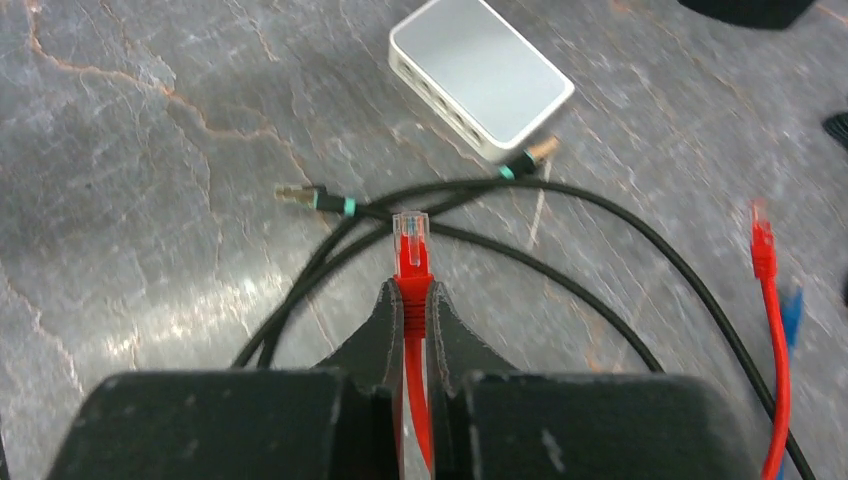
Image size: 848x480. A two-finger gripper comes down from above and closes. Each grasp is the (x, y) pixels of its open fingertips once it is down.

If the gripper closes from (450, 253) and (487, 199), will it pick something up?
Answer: No

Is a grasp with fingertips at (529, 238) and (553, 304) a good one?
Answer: No

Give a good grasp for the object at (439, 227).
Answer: [[540, 295], [562, 253]]

